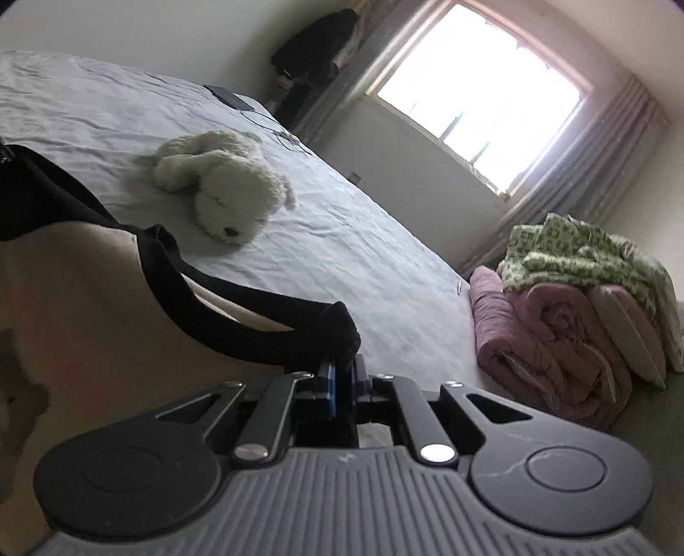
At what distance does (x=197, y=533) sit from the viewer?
1.32 inches

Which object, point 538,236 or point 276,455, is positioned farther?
point 538,236

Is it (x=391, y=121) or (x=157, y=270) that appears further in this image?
(x=391, y=121)

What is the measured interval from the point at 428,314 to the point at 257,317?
0.617m

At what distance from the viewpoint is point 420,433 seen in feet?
0.208

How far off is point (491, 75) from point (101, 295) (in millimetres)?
2755

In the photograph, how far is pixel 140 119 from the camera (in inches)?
21.07

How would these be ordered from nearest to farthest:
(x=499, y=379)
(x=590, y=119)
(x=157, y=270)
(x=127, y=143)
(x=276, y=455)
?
(x=276, y=455) < (x=157, y=270) < (x=127, y=143) < (x=499, y=379) < (x=590, y=119)

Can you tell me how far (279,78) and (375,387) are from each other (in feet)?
8.365

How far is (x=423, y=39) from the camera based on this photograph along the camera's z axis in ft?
6.582

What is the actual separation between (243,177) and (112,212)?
18.1 cm

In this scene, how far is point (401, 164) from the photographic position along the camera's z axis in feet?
7.295

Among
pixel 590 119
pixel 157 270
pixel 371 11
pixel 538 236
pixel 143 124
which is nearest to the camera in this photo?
pixel 157 270

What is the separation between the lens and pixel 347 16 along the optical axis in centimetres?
181.8

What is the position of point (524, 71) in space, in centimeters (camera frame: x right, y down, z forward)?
(142.9, -168.7, 179.9)

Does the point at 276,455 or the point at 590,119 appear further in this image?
the point at 590,119

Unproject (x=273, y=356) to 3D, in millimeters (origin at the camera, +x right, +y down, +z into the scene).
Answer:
(-36, 37, 158)

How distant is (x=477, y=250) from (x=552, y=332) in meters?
1.509

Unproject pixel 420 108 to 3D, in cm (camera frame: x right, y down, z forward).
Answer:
(60.6, -139.7, 220.2)

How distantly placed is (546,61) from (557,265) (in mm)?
2276

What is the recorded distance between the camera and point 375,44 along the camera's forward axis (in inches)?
75.21

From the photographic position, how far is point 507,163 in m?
2.087

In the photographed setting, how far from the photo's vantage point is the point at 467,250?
2171 millimetres
